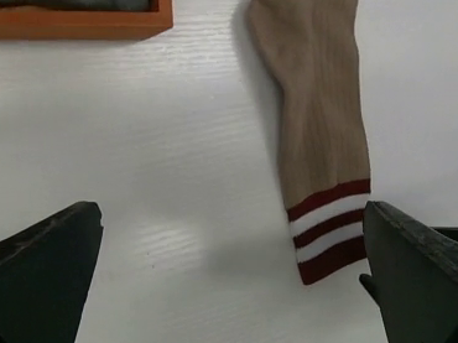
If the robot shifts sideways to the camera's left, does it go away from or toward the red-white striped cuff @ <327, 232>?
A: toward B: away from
B

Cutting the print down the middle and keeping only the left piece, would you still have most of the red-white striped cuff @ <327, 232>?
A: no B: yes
A

